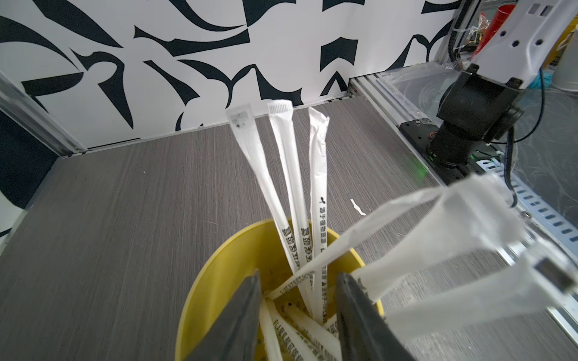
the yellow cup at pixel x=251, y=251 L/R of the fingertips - Left
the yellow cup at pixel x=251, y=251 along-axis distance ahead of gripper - 5.3 centimeters
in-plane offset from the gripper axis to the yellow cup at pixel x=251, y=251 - Left by 3.4 centimeters, down by 3.5 centimeters
